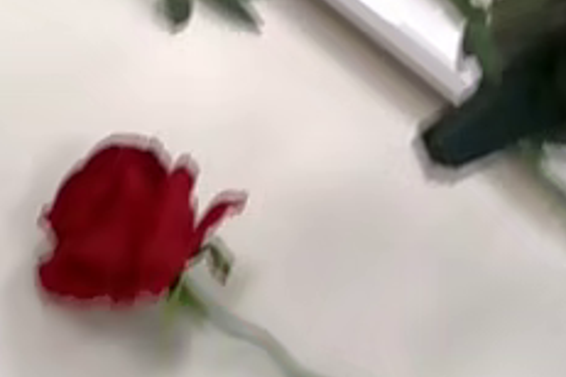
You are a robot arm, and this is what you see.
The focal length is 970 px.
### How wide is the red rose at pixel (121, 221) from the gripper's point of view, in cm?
Approximately 7.9 cm.

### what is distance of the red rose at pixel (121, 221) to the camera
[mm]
Approximately 414 mm.

